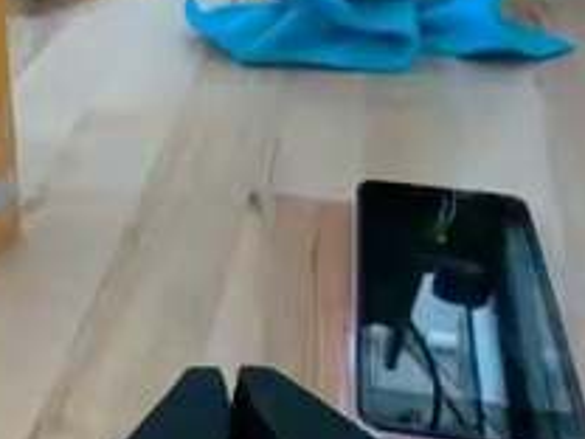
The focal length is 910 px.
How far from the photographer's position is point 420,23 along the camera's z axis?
1.906 feet

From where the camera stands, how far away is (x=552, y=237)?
0.411 meters

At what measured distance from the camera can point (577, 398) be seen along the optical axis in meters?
0.317

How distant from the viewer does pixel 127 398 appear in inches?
11.81

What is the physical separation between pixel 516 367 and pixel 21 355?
0.567 ft

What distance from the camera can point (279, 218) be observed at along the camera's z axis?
403 millimetres

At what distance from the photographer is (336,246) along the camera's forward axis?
15.30 inches

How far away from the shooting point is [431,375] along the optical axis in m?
0.322

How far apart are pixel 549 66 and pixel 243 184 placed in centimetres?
23.9

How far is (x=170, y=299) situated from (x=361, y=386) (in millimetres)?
82

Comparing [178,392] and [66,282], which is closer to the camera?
[178,392]

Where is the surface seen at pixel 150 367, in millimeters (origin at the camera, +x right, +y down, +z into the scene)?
(-50, 52, 313)

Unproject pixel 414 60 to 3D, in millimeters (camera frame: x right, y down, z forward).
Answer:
(69, -92, 552)

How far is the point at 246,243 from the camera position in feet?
1.259

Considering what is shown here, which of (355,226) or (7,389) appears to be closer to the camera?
(7,389)

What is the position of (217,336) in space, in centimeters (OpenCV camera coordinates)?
(-2.8, 4.3, 33.2)

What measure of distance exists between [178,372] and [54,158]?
0.160m

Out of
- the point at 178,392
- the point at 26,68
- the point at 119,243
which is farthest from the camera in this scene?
the point at 26,68

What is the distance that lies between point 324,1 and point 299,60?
38 millimetres

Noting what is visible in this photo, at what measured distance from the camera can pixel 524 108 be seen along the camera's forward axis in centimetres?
51.9

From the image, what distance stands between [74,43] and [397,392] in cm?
33.0

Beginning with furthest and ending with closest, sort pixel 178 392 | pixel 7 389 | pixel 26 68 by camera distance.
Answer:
pixel 26 68 > pixel 7 389 > pixel 178 392
